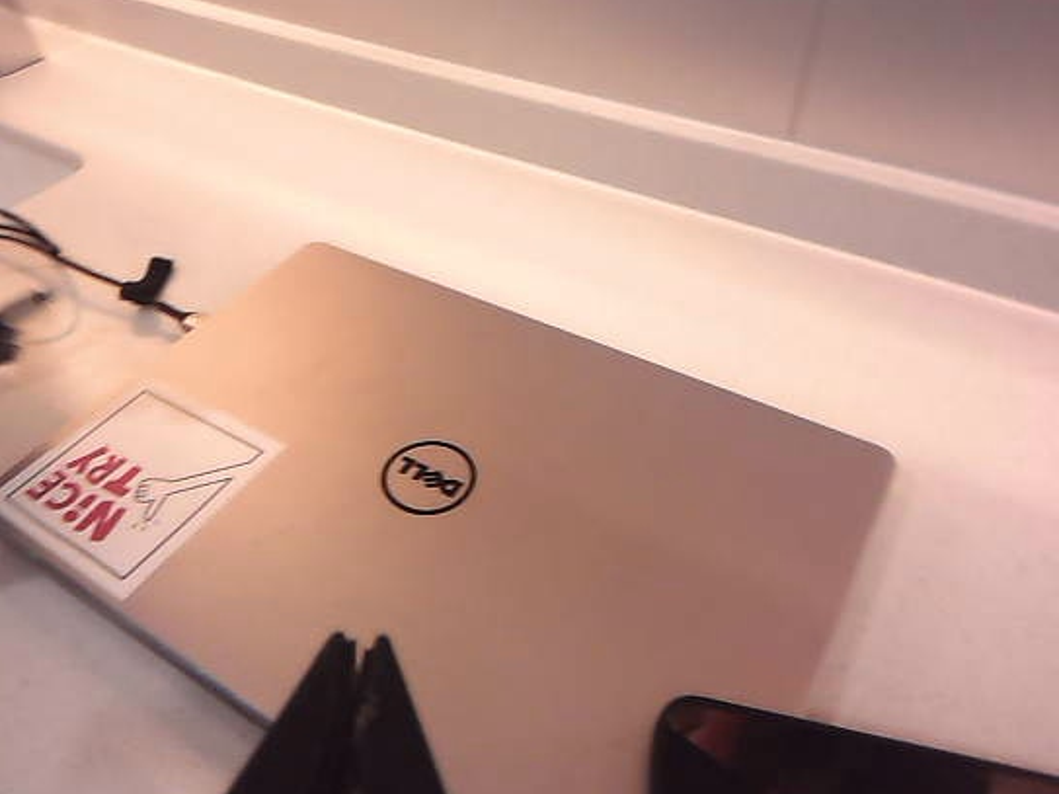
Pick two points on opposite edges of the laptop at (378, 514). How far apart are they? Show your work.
Real size ≈ 31.2 cm
Edge pixels: (100, 411), (812, 675)
Apparent size = √((812 − 100)² + (675 − 411)²) = 759 px
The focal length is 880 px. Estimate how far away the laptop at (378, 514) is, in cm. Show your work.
Distance = focal length × real size / apparent size = 880 × 31.2 / 759 = 36.2 cm
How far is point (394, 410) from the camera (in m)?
0.401
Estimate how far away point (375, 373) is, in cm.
42.1
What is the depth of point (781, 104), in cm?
50.0
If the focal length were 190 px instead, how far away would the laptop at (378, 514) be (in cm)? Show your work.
Distance = focal length × real size / apparent size = 190 × 31.2 / 759 = 7.8 cm
